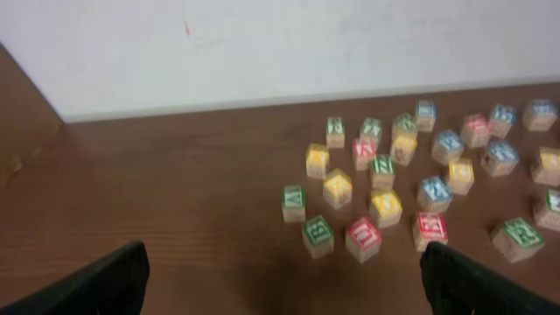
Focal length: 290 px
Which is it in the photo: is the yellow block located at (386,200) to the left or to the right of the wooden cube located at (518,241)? left
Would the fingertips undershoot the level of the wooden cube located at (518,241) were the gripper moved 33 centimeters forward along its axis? no
